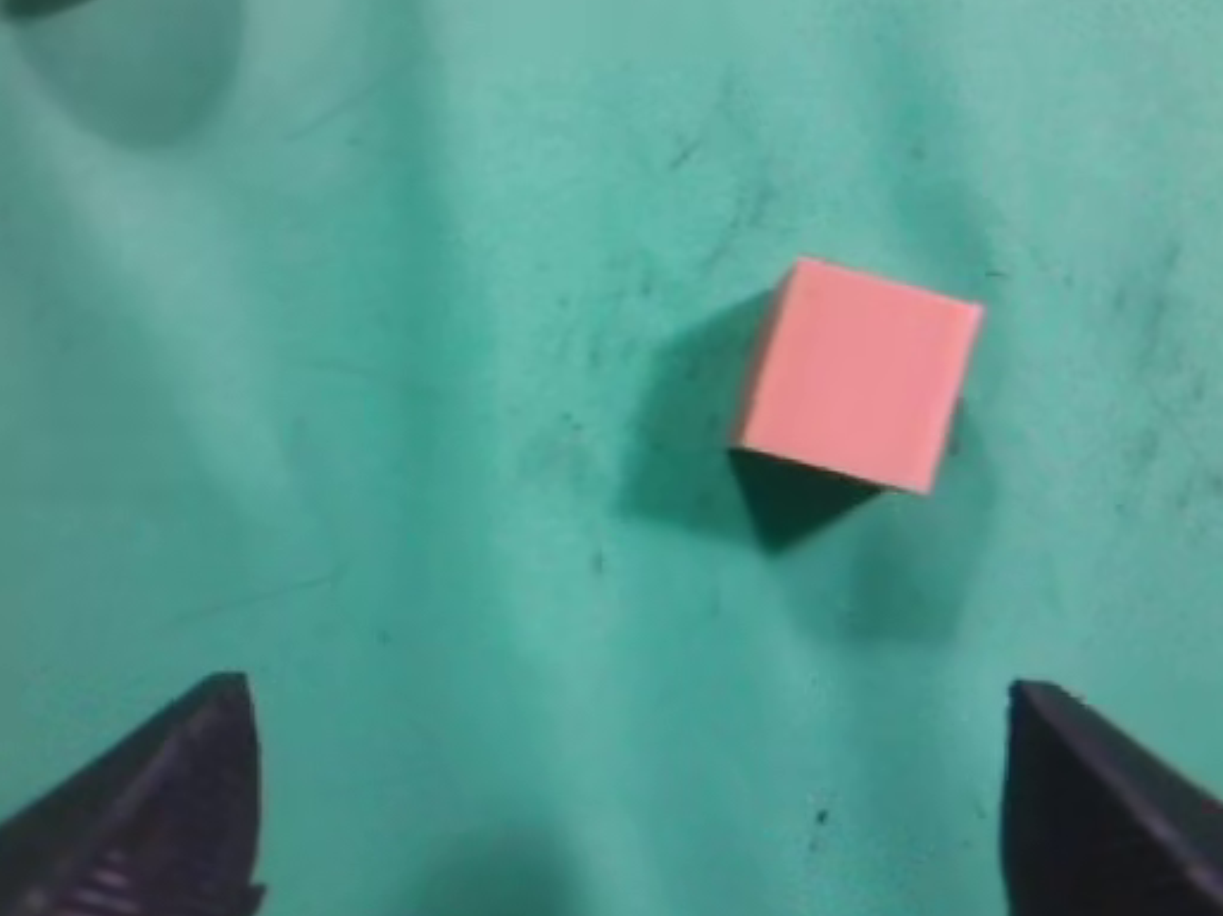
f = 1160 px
<question>how wide the cube @ (860,362) is? Give it in millimeters.</question>
<answer>~31 millimetres</answer>
